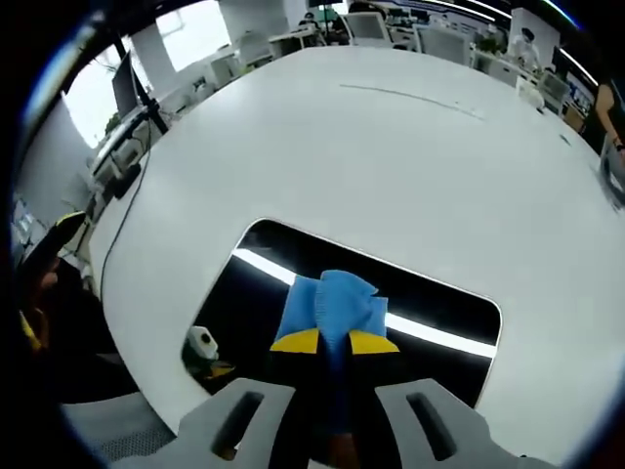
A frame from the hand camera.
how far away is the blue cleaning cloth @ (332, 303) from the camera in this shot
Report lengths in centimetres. Somewhere near 11.1 centimetres.
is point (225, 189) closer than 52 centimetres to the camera yes
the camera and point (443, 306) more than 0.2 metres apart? no
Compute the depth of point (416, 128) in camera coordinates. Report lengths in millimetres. 230 millimetres, roughly.
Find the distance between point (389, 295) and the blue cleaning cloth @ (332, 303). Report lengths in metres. My estimate is 0.047 metres.
